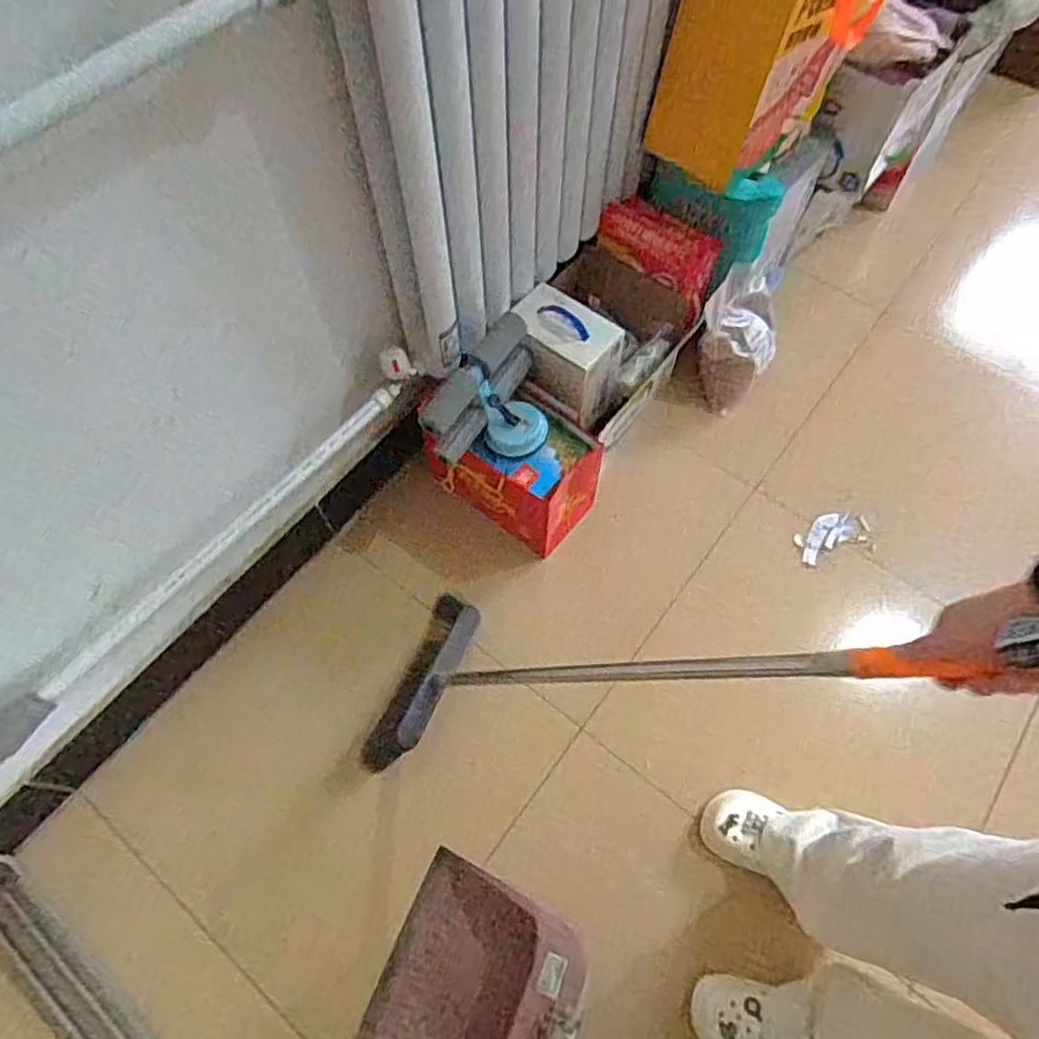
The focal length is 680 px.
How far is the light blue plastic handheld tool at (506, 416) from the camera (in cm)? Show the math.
Edge pixels: (483, 374), (536, 452)
Real size across the line of sight ≈ 15.6 cm
Size in the image = √((536 − 483)² + (452 − 374)²) = 94 px
Depth = focal length × real size ÷ size in the image = 680 × 15.6 ÷ 94 = 112.9 cm
